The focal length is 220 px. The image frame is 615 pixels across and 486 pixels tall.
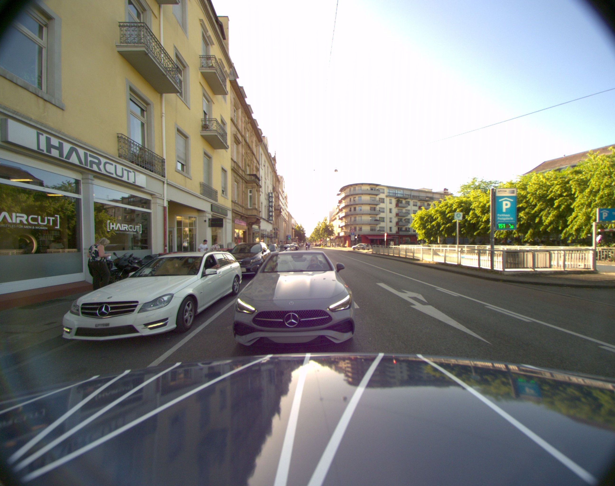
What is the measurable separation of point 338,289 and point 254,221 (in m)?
21.3

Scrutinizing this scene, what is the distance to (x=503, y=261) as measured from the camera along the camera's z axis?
9.47 m

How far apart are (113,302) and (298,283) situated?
3026 mm

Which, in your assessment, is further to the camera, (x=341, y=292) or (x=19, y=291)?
(x=19, y=291)

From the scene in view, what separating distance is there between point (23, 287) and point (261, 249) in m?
7.46

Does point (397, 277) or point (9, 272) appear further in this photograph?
point (397, 277)

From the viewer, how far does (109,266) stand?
642 centimetres

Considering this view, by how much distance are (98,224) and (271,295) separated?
42.8 m

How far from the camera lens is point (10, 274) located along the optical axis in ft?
16.6

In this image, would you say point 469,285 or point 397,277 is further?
point 397,277

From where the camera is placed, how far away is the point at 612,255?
1377cm

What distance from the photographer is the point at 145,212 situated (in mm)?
9221

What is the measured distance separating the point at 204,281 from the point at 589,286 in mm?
12396

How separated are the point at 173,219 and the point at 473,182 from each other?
164ft

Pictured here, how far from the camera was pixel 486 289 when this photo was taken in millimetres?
7882

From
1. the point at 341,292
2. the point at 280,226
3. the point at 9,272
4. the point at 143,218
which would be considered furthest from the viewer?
the point at 280,226

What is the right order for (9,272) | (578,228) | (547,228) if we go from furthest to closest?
(547,228) > (578,228) > (9,272)

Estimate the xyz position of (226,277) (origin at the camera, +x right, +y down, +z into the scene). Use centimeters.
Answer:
(-229, 90, 604)

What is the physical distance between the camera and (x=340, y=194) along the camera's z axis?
74917mm

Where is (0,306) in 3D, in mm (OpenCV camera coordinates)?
(-6798, 1333, 4764)

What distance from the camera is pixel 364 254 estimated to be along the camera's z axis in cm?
2882

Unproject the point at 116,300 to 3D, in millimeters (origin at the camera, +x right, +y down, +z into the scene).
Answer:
(-3166, 911, 3561)

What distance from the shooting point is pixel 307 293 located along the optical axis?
3.31m
